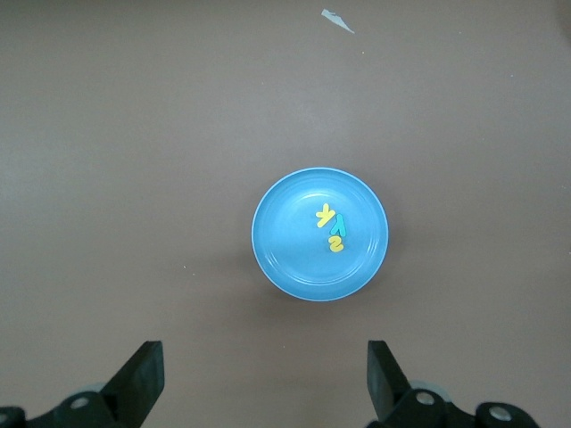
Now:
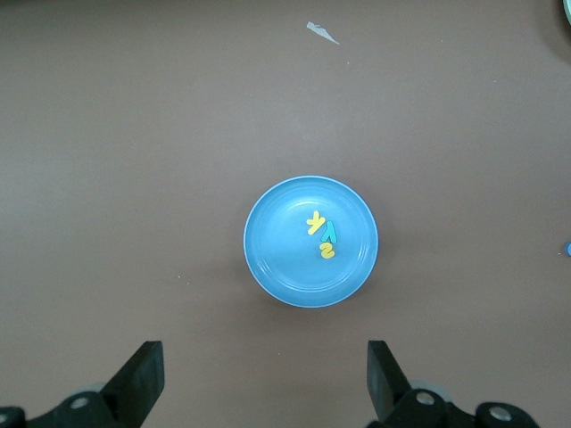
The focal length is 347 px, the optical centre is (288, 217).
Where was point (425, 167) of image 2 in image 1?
[437, 161]
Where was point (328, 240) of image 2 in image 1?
[338, 233]
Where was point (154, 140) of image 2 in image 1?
[162, 127]
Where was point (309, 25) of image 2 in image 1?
[324, 12]
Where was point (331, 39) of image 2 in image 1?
[346, 28]
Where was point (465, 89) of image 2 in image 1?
[481, 83]
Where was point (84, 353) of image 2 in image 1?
[87, 342]
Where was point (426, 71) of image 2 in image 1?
[443, 64]
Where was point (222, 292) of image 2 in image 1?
[228, 283]
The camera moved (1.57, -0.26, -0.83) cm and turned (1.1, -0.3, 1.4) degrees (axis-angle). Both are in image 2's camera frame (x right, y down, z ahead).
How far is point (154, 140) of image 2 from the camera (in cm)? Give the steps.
Same point in image 1: (162, 127)
Lens distortion: small
With the camera's turn undone = (162, 127) rotated by (-1.1, 0.3, -1.4) degrees = (163, 137)
Parallax in x = 163 - 154 = 9 px, too small to triangulate
Estimated depth ≈ 52.8 cm
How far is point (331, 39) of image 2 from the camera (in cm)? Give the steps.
Same point in image 1: (346, 28)
Lens distortion: small
With the camera's turn undone = (346, 28) rotated by (-1.1, 0.3, -1.4) degrees = (343, 35)
Parallax in x = 343 - 331 = 12 px
Pixels from centre = 343 - 288 = 55 px
Depth = (focal length * move right - pixels from centre * move ahead) / parallax = (347 * 1.57 - 55 * (-0.83)) / 12 = (544.79 - (-45.65)) / 12 = 590.44 / 12 = 49.2 cm
